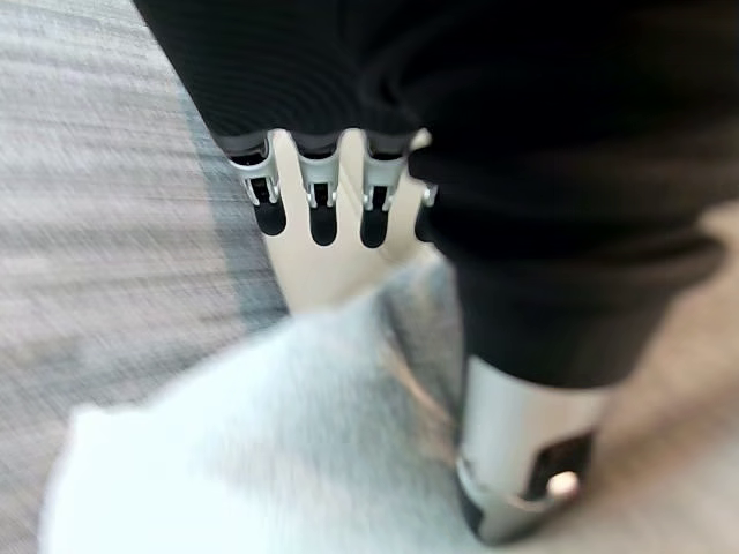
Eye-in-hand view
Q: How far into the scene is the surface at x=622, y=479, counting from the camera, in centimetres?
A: around 7.5 cm
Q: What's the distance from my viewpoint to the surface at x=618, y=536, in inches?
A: around 3.2 in
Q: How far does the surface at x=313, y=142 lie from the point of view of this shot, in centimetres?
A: around 12.1 cm
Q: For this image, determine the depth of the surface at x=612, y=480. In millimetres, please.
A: around 75 mm
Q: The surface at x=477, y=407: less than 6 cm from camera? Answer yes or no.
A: no
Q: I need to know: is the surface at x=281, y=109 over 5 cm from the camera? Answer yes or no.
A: yes
